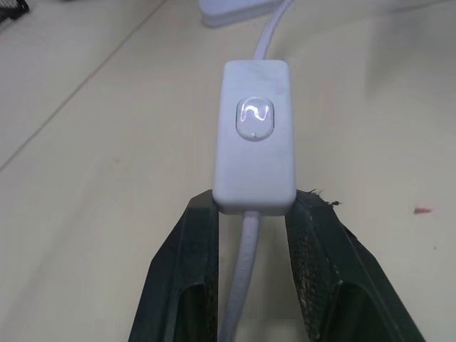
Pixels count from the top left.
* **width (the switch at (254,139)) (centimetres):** 1
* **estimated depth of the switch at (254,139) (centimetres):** 9
